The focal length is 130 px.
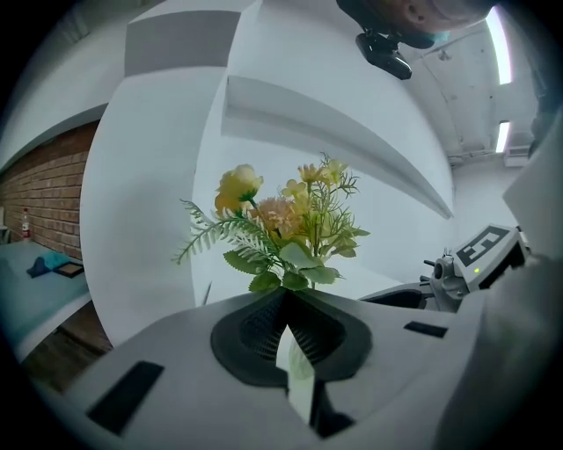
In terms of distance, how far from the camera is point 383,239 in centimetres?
76.3

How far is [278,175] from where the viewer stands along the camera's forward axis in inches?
19.50

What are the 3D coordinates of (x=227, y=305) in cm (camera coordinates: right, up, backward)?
(-3.4, -5.0, -7.1)

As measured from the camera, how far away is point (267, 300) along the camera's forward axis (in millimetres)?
81

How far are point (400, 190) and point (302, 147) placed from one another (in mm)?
885

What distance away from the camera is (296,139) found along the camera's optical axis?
503mm

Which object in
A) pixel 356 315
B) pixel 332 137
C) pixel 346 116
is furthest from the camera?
pixel 332 137

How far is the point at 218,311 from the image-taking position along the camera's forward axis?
0.209 ft

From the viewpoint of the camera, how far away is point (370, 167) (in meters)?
0.666

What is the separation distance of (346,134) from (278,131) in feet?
1.096

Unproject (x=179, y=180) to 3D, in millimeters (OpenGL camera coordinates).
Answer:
(-223, 97, -241)

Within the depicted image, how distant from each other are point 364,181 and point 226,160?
0.698 meters

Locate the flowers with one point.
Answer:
[291, 221]

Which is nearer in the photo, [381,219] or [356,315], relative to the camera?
[356,315]

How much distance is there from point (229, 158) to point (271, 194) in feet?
0.667

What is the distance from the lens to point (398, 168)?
737 mm

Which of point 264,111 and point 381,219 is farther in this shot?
point 381,219

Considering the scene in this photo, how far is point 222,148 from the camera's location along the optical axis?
41.2 centimetres
